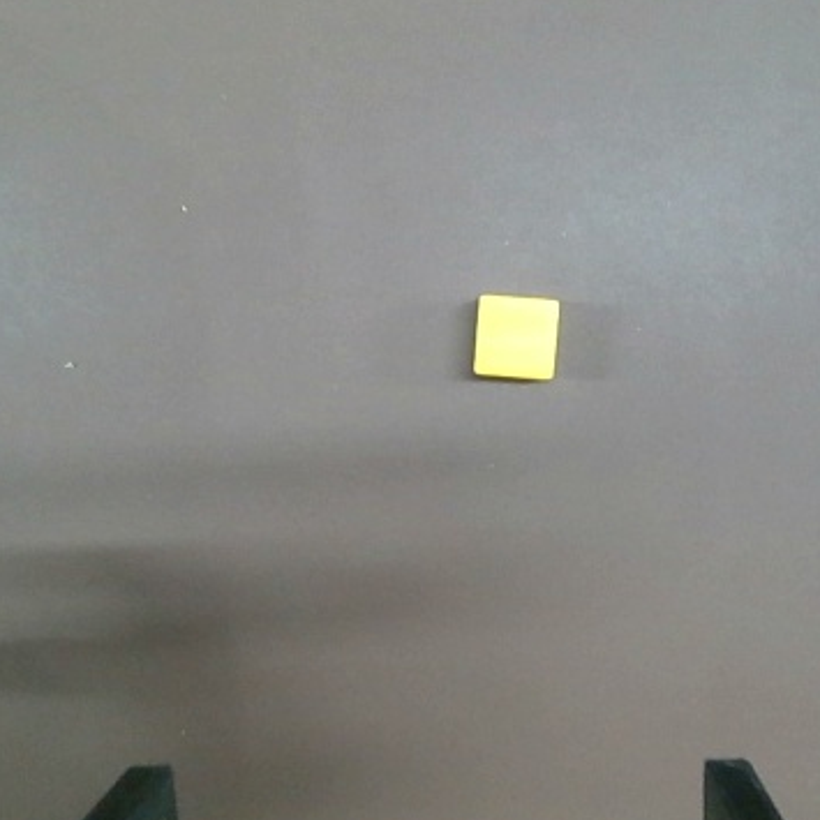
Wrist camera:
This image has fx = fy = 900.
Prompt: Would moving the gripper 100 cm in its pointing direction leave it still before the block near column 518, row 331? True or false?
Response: false

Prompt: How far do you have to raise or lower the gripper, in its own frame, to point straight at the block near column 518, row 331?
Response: up 8.8 cm

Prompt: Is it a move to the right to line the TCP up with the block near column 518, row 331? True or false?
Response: true

